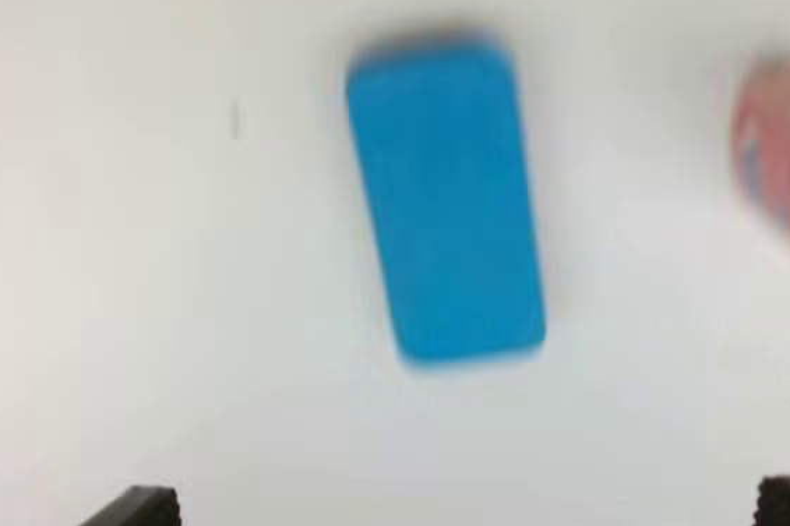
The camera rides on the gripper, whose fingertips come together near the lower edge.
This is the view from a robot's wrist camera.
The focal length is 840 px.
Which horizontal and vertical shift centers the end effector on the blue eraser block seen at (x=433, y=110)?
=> In its own frame, the gripper should go toward the blue eraser block by 0.2 in left and 1.1 in up.
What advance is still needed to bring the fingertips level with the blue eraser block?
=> The approach depth from the fingertips to the blue eraser block is about 6.1 in.
